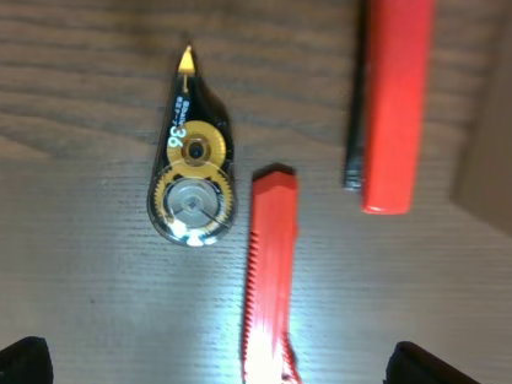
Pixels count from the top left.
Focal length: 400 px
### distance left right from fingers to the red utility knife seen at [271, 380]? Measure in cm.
3.5 cm to the right.

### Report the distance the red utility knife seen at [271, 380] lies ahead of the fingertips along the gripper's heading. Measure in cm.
10.5 cm.

